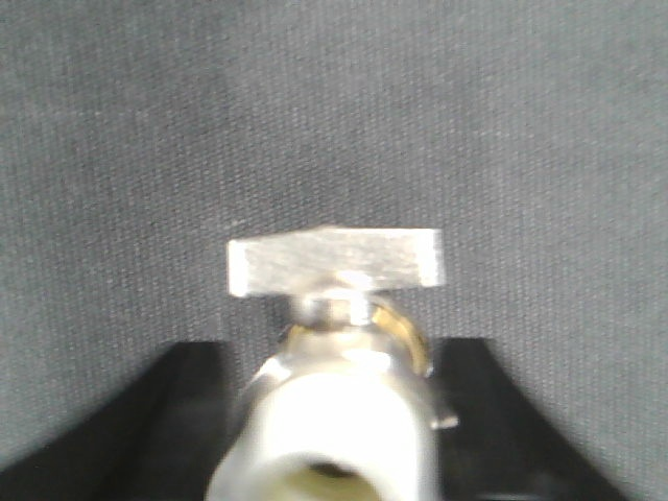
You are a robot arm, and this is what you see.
Prompt: Is point column 613, row 475 farther from the camera than point column 406, row 456?
A: No
B: Yes
Response: B

Prompt: how far is point column 406, row 456 from point column 604, row 461 in real life
A: 10.5 cm
B: 4.5 cm
C: 6.8 cm
Response: A

Prompt: What's the distance from my viewpoint to point column 569, row 190?
A: 10.9 cm
B: 15.6 cm
C: 31.9 cm
D: 22.3 cm
Response: B

Prompt: Hey, which is nearer the camera, point column 655, row 192 or point column 446, row 468?
A: point column 446, row 468
B: point column 655, row 192
Response: A

Prompt: Camera distance of point column 273, row 306?
A: 35.1 cm
B: 15.9 cm
C: 23.6 cm
D: 10.7 cm
Response: B

Prompt: Could you tell me how far apart point column 655, row 192 and point column 446, row 468 really are?
A: 12.0 cm
B: 22.5 cm
Response: A

